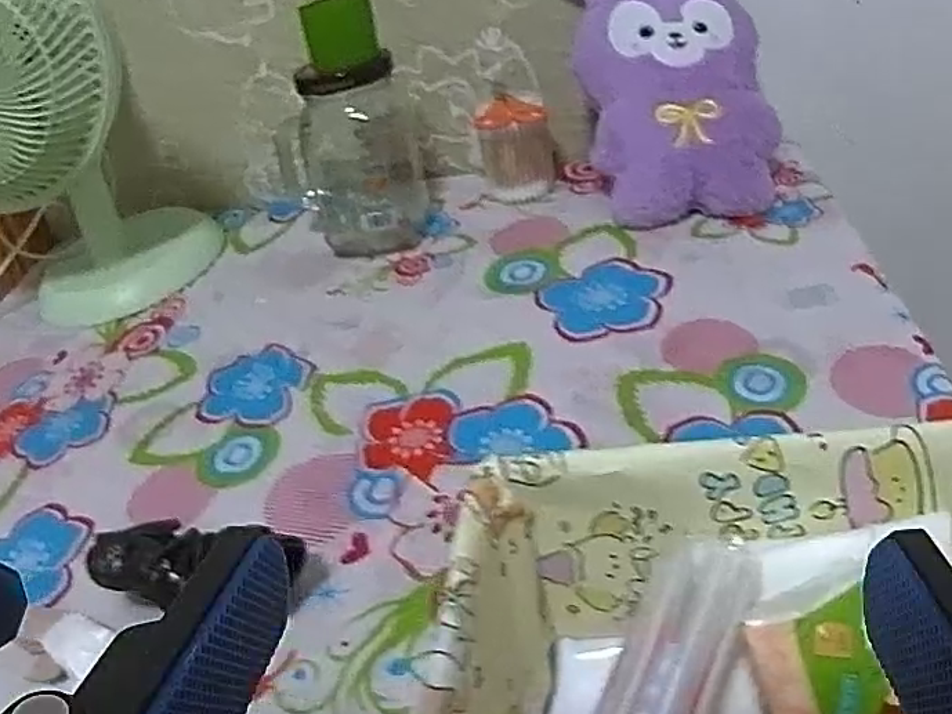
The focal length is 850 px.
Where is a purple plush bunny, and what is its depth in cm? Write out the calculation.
Location: (668, 42)
Endpoints: (595, 104), (756, 72)
Size in the image = sqrt((756 - 595)^2 + (104 - 72)^2) = 164 px
True size ≈ 12.0 cm
Distance = focal length * true size / size in the image = 850 * 12.0 / 164 = 62.2 cm
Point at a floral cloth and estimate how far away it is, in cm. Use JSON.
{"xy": [322, 398], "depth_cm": 46.9}
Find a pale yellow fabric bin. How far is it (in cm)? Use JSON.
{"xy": [553, 547], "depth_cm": 27.2}
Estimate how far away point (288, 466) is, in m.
0.421
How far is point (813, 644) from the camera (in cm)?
20.1
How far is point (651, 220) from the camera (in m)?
0.595
